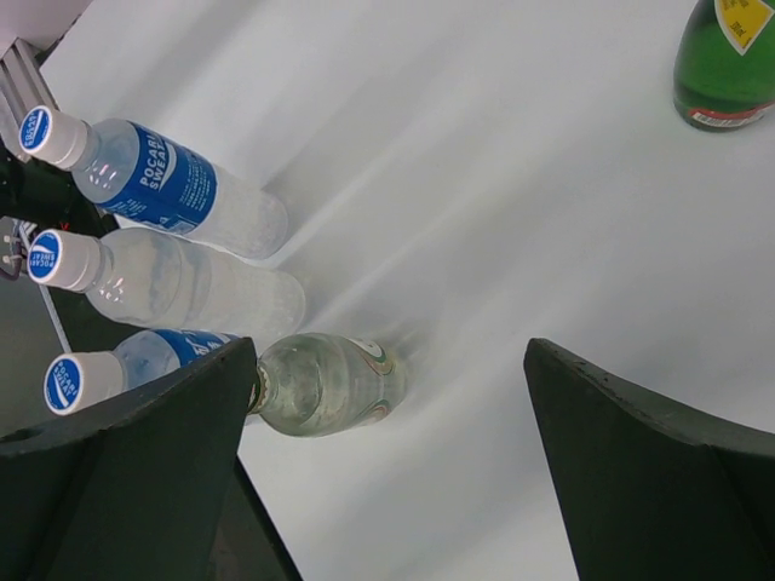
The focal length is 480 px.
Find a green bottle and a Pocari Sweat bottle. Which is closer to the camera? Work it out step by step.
Green bottle: at (724, 65), depth ≈ 25.4 cm
Pocari Sweat bottle: at (141, 176), depth ≈ 29.9 cm
Depths: 25.4 < 29.9
Closer to the camera: green bottle
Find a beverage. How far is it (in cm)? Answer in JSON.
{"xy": [81, 380], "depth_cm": 22.0}
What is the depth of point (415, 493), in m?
0.357
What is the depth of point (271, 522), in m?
0.399
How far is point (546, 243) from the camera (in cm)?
35.0
